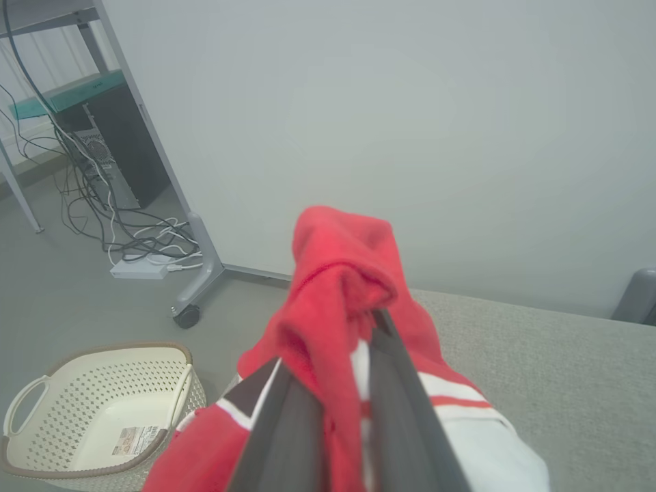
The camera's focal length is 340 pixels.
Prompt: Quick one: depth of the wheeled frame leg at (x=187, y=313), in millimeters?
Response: 845 mm.

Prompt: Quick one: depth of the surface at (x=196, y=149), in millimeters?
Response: 704 mm.

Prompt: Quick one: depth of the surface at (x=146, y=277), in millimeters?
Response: 1108 mm.

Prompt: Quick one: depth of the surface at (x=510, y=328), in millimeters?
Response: 287 mm.

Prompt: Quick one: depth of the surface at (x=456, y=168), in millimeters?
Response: 520 mm.

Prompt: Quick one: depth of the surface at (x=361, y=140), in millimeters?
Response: 556 mm.

